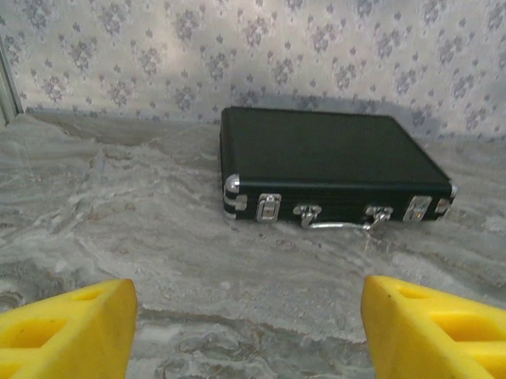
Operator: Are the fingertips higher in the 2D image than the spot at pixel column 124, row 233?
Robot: no
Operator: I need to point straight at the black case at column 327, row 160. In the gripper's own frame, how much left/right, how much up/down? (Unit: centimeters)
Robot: 10.7 centimeters right, then 12.2 centimeters down
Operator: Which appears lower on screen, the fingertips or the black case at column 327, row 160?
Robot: the fingertips
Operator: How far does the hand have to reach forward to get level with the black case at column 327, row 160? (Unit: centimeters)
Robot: approx. 35.2 centimeters
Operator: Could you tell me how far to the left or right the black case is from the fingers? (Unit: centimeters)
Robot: 10.7 centimeters right
